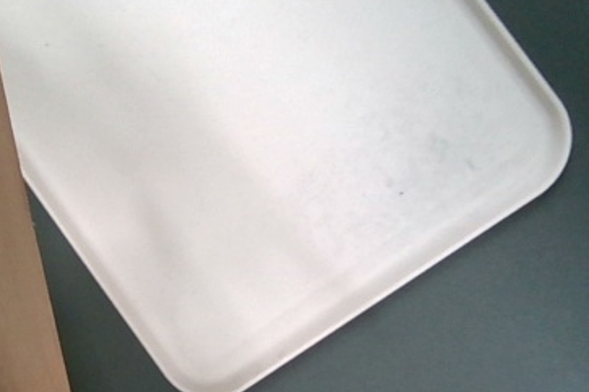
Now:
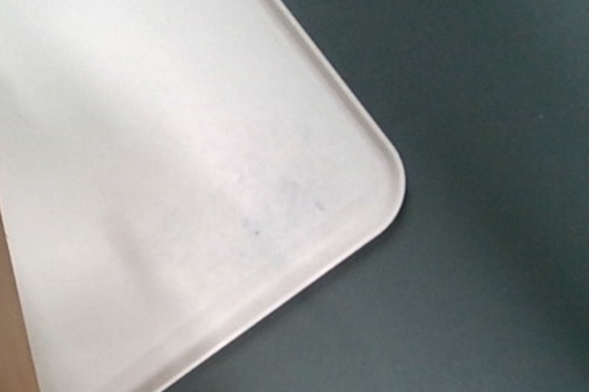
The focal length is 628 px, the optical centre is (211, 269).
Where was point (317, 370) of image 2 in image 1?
[462, 336]
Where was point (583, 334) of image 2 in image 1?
out of view
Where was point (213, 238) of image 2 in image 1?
[355, 198]
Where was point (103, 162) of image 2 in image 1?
[238, 119]
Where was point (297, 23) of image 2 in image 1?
out of view
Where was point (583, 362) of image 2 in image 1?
out of view
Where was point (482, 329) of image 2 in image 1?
out of view
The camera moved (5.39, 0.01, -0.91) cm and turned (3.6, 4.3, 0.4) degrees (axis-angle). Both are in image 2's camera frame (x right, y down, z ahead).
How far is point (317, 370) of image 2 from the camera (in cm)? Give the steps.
Same point in image 1: (462, 336)
Lens distortion: small
Without the rotation = (462, 336) rotated by (-3.6, -4.3, -0.4) degrees = (411, 372)
Disparity in x = 411 - 317 = 94 px
Pixels from centre = 411 - 211 = 200 px
Depth = (focal length * move right - pixels from centre * move ahead) / disparity = (628 * 5.39 - 200 * (-0.91)) / 94 = (3384.92 - (-182)) / 94 = 3566.92 / 94 = 37.9 cm
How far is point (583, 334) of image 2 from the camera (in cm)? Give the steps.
Same point in image 1: out of view, so can't triangulate
Depth: about 34.9 cm
